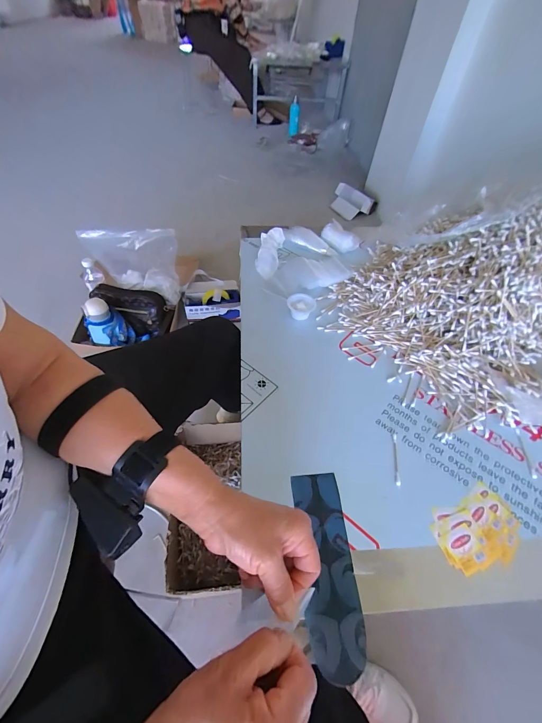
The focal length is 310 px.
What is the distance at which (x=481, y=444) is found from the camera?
17.61 inches

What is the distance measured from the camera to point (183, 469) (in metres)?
0.270

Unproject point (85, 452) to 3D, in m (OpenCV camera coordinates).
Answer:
(-0.163, 0.080, 0.271)

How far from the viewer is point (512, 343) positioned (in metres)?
0.480

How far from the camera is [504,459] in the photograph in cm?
43.5

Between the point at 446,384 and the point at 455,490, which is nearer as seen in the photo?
the point at 455,490

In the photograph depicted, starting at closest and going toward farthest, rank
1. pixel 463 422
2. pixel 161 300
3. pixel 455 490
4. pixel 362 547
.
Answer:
pixel 362 547 < pixel 455 490 < pixel 463 422 < pixel 161 300

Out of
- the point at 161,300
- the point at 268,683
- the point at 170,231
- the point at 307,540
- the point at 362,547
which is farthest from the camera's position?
the point at 161,300

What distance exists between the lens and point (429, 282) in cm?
54.5

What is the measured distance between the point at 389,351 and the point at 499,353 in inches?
6.48

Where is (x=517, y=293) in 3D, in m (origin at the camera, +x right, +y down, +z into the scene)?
(0.372, -0.102, 0.465)

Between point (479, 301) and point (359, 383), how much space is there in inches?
8.98

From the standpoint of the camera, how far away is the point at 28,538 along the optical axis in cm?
23.8

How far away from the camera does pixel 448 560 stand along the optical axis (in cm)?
35.6

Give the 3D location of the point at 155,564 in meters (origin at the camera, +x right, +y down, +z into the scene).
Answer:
(-0.267, 0.471, 0.717)

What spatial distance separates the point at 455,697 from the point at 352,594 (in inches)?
23.27

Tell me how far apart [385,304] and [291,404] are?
0.884ft

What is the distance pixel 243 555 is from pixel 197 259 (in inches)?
52.79

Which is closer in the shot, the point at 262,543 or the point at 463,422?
the point at 262,543

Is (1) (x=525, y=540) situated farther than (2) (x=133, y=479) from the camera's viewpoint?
Yes

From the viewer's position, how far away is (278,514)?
264 millimetres

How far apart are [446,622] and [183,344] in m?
0.840

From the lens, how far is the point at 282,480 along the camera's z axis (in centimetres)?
40.7
